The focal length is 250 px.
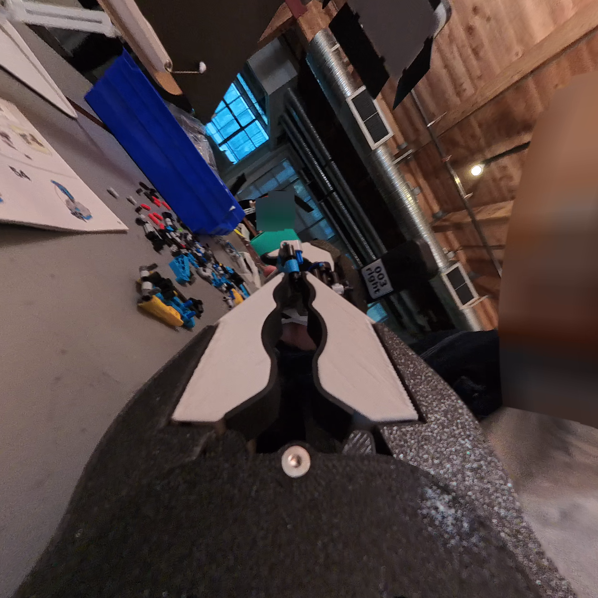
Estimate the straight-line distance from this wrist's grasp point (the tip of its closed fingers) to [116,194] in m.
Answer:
0.264

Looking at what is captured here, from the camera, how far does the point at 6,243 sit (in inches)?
5.28

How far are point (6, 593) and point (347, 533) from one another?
0.103 m

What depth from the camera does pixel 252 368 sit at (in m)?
0.077

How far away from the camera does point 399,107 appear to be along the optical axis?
11.145 feet

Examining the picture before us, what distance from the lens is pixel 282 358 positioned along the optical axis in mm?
369

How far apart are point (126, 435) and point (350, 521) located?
0.053m

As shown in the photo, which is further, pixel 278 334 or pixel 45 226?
pixel 45 226

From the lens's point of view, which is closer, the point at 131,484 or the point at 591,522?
the point at 131,484

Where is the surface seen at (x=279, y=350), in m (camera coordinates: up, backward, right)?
(-0.074, -0.361, -0.028)

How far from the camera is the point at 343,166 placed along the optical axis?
193.30 inches

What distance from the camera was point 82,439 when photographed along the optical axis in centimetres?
10.9

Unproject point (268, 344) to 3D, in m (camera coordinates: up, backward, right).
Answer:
(-0.017, -0.092, -0.011)

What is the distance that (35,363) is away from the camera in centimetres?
11.1

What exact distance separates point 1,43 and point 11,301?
1.171 feet

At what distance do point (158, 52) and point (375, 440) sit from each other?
1.406 ft

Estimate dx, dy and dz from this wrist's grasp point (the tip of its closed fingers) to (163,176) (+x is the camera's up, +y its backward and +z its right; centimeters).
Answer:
(20.3, -29.3, -24.0)

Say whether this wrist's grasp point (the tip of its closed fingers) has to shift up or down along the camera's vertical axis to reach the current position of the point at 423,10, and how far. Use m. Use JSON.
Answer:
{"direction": "up", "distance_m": 0.591}

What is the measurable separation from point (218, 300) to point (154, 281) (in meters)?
0.170

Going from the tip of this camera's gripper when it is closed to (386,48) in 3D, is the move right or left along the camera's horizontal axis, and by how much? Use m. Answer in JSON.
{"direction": "right", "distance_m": 0.230}

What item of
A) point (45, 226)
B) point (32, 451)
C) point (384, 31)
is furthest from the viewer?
point (384, 31)

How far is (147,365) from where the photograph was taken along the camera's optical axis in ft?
0.554

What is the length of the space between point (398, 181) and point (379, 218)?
1.443 m

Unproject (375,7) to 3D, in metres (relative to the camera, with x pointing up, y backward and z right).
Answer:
(0.705, -0.607, 0.185)

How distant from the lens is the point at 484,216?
10.208 feet

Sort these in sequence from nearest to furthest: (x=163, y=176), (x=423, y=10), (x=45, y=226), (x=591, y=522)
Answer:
(x=45, y=226)
(x=591, y=522)
(x=163, y=176)
(x=423, y=10)

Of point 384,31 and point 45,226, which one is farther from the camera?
point 384,31
